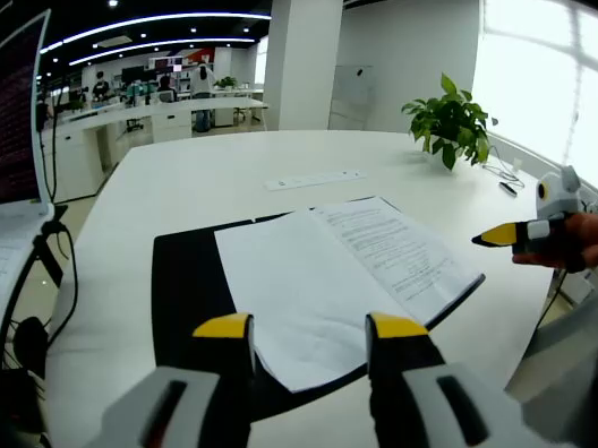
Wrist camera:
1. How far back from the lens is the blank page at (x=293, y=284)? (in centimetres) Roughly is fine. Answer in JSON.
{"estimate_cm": 31}
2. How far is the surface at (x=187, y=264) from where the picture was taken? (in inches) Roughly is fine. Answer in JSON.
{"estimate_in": 13}
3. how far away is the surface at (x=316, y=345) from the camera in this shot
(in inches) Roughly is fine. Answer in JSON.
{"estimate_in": 9}
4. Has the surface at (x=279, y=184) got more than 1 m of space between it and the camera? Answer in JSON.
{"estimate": false}
